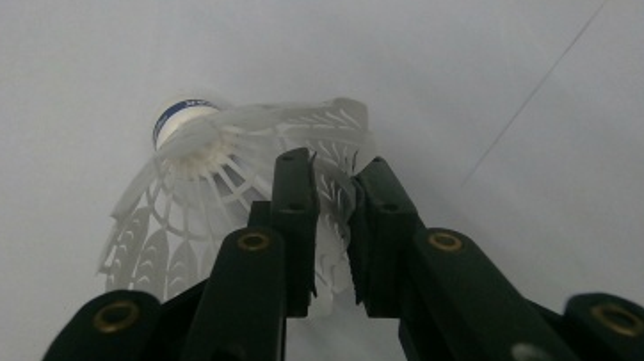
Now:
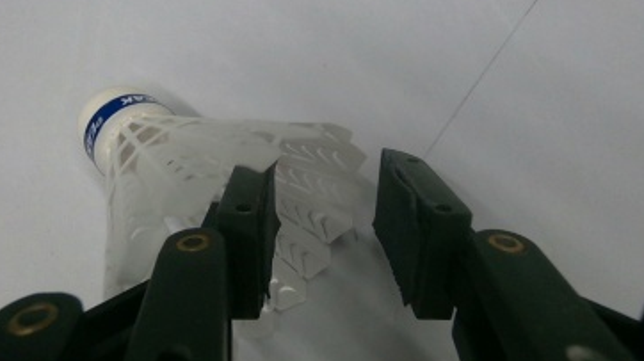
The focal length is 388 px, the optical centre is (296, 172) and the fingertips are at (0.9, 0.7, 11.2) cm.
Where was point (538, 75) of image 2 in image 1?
[573, 110]
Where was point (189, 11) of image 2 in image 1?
[252, 31]
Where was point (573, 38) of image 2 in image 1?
[607, 77]
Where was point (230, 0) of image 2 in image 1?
[290, 23]
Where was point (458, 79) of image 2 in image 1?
[498, 109]
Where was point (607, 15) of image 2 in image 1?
[640, 56]
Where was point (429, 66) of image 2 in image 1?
[472, 96]
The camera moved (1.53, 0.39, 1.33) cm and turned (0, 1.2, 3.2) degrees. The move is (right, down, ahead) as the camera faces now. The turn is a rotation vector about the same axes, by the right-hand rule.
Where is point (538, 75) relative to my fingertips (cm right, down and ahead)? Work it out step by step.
Same point in image 1: (573, 110)
Lens distortion: small
Corrected for the turn = (573, 110) rotated by (0, -1.2, -3.2) degrees = (557, 96)
Disparity in y = 96 - 75 = 21 px
Pixels from centre = 96 - 172 = -76 px
Depth = (focal length * move down - pixels from centre * move ahead) / disparity = (388 * 0.39 - (-76) * 1.33) / 21 = (151.32 - (-101.08)) / 21 = 252.4 / 21 = 12.0 cm
Right of the camera = (x - centre x) * depth / focal length = (538 - 296) * 12.0 / 388 = 7.5 cm
Down from the camera = (y - centre y) * depth / focal length = (75 - 172) * 12.0 / 388 = -3.0 cm
From the fingertips = (right, down, depth) - fingertips = (7.5, -3.0, 12.0) - (0.9, 0.7, 11.2) = (6.6, -3.7, 0.8) cm
Between the fingers? no
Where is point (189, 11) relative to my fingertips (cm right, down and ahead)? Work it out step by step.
Same point in image 1: (252, 31)
Lens distortion: small
Corrected for the turn = (252, 31) rotated by (0, -1.2, -3.2) degrees = (236, 34)
Disparity in x = 236 - 189 = 47 px
Pixels from centre = 236 - 296 = -60 px
Depth = (focal length * move right - pixels from centre * move ahead) / disparity = (388 * 1.53 - (-60) * 1.33) / 47 = (593.64 - (-79.8)) / 47 = 673.44 / 47 = 14.3 cm
Right of the camera = (x - centre x) * depth / focal length = (189 - 296) * 14.3 / 388 = -3.9 cm
Down from the camera = (y - centre y) * depth / focal length = (11 - 172) * 14.3 / 388 = -5.9 cm
From the fingertips = (right, down, depth) - fingertips = (-3.9, -5.9, 14.3) - (0.9, 0.7, 11.2) = (-4.8, -6.6, 3.1) cm
Between the fingers? no
